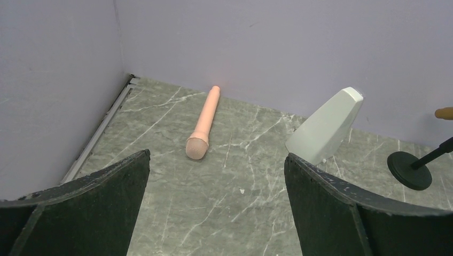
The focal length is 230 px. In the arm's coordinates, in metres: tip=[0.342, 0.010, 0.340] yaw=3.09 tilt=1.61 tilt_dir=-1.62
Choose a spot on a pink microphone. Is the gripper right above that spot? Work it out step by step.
Pink microphone: pixel (197, 145)
Where the gripper would land: below the picture
Offset right in the picture: about -0.003 m
Offset up in the picture: about 0.214 m
Picture right, in the arm's axes = (cos(yaw), sin(yaw)) = (cos(3.09), sin(3.09)) = (-0.999, 0.052)
Picture up, in the arm's axes = (-sin(yaw), cos(yaw)) = (-0.052, -0.999)
Move = offset right * picture right + offset up * picture up = -0.003 * (-0.999, 0.052) + 0.214 * (-0.052, -0.999) = (-0.008, -0.214) m
New position = tip + move = (0.342, 0.010) + (-0.008, -0.214) = (0.334, -0.204) m
Distance to move = sqrt((-0.008)^2 + (-0.214)^2) = 0.214 m
Lined up (within 0.02 m)? 0.214 >= 0.02, so no
